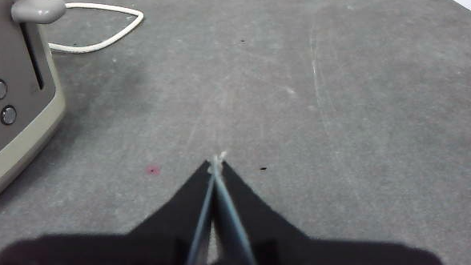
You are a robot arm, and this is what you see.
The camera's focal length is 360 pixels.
Prompt: Are my fingertips within 11 centimetres of the button @ [9, 114]? (yes/no)
Response: no

